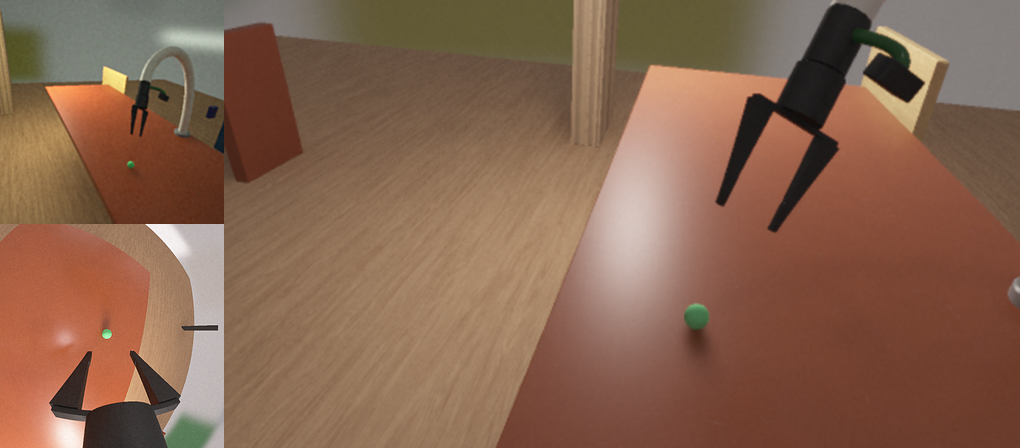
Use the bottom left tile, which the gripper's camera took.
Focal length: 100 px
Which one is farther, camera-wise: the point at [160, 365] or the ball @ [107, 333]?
the point at [160, 365]
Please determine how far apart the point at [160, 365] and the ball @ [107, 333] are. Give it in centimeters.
203.7 cm
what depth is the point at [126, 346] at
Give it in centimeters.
35.6 cm
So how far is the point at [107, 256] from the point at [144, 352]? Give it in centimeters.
152.7 cm
